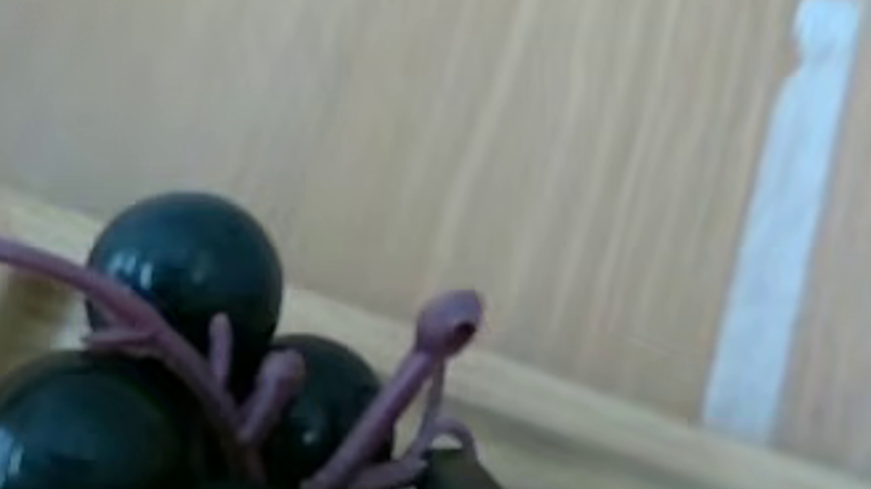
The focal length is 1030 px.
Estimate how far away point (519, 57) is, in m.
0.199
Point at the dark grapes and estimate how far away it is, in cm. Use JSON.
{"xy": [195, 264], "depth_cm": 11.1}
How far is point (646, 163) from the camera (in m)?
0.192
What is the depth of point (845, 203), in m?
0.188
